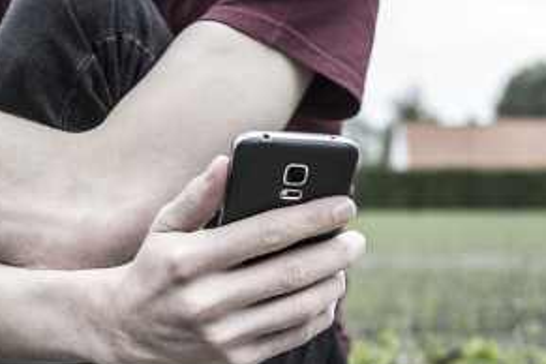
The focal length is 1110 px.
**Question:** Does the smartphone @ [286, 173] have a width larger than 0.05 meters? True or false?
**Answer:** true

